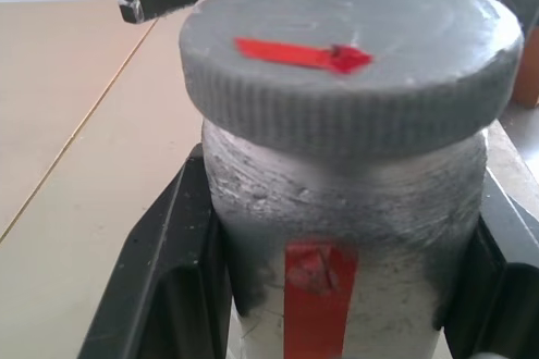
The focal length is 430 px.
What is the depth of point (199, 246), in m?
0.062
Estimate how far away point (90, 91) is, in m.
0.462
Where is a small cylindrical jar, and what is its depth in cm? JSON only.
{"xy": [347, 176], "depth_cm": 5.4}
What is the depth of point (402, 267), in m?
0.060
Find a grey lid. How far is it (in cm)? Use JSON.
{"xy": [357, 116], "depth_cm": 5.1}
